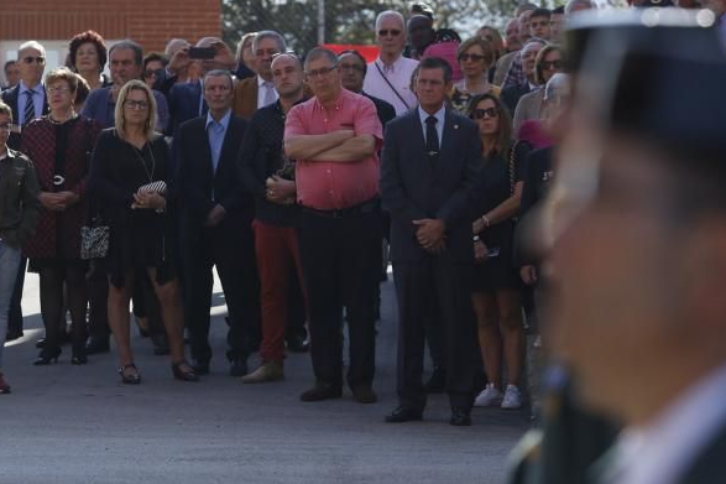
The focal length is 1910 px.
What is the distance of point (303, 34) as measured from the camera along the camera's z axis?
1514 inches

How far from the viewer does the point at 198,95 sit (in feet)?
49.9

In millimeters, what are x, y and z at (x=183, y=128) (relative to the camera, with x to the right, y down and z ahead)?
(-1290, -818, 13785)

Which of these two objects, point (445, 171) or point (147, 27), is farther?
point (147, 27)

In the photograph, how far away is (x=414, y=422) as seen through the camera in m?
11.7

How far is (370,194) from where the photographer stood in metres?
12.4

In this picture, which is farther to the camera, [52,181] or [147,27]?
[147,27]

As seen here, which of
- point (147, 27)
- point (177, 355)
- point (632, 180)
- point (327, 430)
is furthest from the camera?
point (147, 27)

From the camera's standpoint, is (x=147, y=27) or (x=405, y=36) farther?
(x=147, y=27)

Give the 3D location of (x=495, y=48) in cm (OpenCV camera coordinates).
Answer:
(103, -150, 1486)

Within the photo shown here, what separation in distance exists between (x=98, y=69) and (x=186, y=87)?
962 mm

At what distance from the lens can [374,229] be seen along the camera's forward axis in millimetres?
12447

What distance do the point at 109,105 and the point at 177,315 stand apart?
2.30m

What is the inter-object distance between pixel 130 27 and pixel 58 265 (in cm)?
1386

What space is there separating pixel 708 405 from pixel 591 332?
146mm

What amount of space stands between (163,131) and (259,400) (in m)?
3.38

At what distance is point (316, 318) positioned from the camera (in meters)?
12.4

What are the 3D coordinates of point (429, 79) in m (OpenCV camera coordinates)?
(0.41, -0.99, 11.67)

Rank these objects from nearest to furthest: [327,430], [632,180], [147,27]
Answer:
[632,180]
[327,430]
[147,27]

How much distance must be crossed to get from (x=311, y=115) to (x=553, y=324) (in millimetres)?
10809

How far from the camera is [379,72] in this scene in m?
15.0

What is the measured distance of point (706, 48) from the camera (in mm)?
1557

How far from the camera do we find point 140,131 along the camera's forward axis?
1356 centimetres
